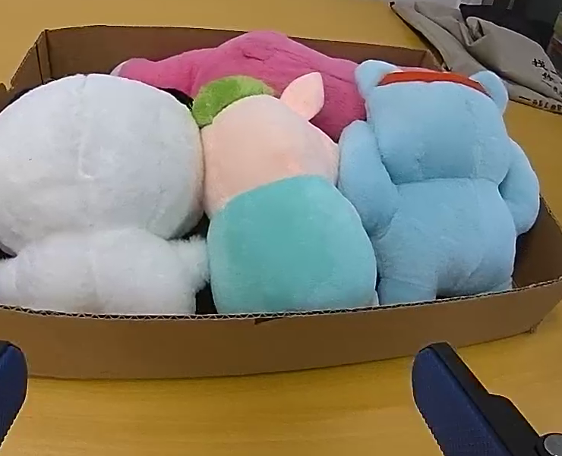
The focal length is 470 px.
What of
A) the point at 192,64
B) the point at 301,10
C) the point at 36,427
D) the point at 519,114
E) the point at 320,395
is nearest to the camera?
the point at 36,427

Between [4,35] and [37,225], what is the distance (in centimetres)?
52.7

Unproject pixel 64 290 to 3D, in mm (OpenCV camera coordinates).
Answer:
(-119, 36, 238)

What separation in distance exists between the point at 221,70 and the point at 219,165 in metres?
0.122

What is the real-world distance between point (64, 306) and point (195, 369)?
8.7cm

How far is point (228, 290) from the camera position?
26.2 centimetres

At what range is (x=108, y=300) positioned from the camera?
243 mm

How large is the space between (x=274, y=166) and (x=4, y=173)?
0.517ft

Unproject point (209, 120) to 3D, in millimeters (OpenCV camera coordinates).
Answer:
(-46, -71, 299)

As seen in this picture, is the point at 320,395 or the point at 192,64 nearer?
the point at 320,395

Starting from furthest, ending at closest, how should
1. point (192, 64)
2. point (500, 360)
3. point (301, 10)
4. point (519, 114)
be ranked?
point (301, 10) > point (519, 114) > point (192, 64) > point (500, 360)

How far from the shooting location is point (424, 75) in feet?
1.059

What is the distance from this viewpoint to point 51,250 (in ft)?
0.775

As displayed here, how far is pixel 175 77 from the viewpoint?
1.327 feet

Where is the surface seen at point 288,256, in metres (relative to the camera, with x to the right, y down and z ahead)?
(0.005, 0.016, 0.258)

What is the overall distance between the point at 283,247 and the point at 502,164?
0.184 metres

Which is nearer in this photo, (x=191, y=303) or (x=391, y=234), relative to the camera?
(x=191, y=303)

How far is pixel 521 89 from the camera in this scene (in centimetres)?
72.8

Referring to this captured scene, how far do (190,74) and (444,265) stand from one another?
0.274 m

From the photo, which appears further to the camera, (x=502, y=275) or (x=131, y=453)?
(x=502, y=275)

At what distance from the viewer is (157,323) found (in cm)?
21.6

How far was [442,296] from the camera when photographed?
1.023ft

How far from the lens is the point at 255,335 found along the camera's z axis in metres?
0.245
